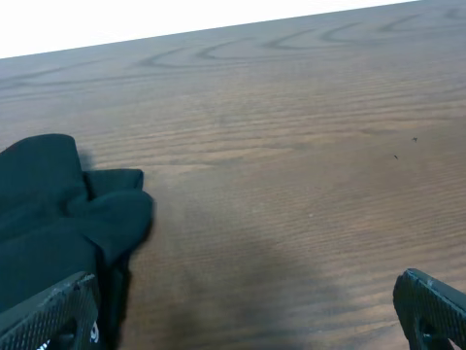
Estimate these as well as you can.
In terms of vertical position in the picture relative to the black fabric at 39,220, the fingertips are further down.
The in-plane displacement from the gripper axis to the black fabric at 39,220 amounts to 0.150 m to the left and 0.056 m down.
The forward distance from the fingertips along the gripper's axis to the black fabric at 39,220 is 0.117 m.
